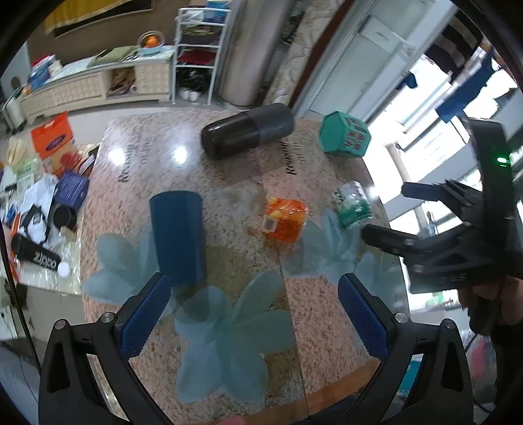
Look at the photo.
**Question:** If you convert top-origin pixel y to y-up coordinates using y' = height - y, which has the larger y', the large black cylinder at <247, 131> or the orange packet at <284, 221>?
**Answer:** The large black cylinder.

**Question:** From the viewpoint of someone standing in front of the camera but facing away from the lens, on which side, right or left, does the large black cylinder at <247, 131> sit relative to the green-white bottle at <353, 206>?
**Answer:** Left.

**Question:** If the dark blue cup and the green-white bottle at <353, 206> were packed in a box in reverse order from how the photo shows them, which side would the green-white bottle at <353, 206> be on, left or right?
**Answer:** Left.

**Question:** If the arm picks up the dark blue cup and sets it down on the orange packet at <284, 221>, is its sideways motion in the image rightward?
**Answer:** Yes.

